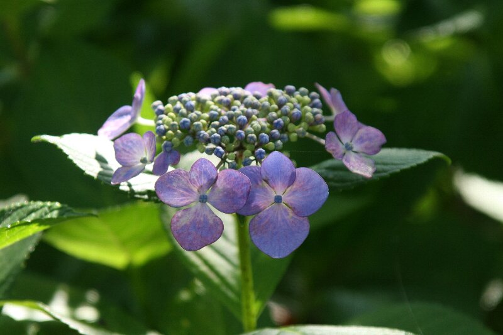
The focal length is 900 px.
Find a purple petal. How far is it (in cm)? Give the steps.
Location: (278, 230)
Opposite edges: (249, 232), (309, 229)
Apparent span = √((309 − 249)² + (232 − 229)²) = 60 px
Actual span ≈ 1.8 cm
Depth = focal length × actual span ÷ apparent span = 900 × 1.8 ÷ 60 = 27.0 cm
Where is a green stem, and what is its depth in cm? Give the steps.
Location: (246, 276)
Opposite edges: (241, 215), (249, 330)
Apparent span = √((249 − 241)² + (330 − 215)²) = 115 px
Actual span ≈ 4.0 cm
Depth = focal length × actual span ÷ apparent span = 900 × 4.0 ÷ 115 = 31.3 cm
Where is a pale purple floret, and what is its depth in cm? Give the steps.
Location: (281, 203)
Opposite edges: (274, 257), (287, 158)
Apparent span = √((287 − 274)² + (257 − 158)²) = 100 px
Actual span ≈ 3.0 cm
Depth = focal length × actual span ÷ apparent span = 900 × 3.0 ÷ 100 = 27.0 cm
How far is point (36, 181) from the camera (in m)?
0.41
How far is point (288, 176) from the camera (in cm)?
27.1
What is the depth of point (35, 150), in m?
0.42
